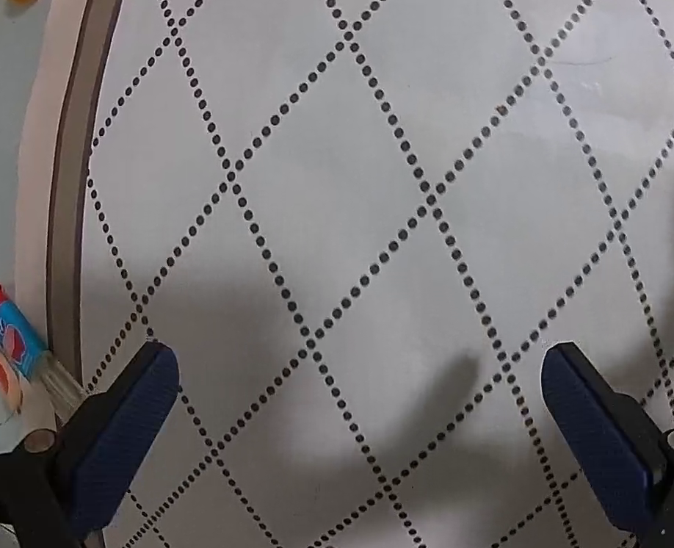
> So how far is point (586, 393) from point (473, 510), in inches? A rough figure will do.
It comes to 4 in.
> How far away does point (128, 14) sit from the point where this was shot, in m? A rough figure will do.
Depth: 0.15 m.
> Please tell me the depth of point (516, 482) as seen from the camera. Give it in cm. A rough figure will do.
The camera is 15 cm from point (516, 482).
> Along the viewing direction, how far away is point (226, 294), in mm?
156 mm.
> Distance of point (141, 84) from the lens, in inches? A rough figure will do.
Maybe 6 in.
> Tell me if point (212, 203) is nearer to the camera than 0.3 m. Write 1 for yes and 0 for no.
1
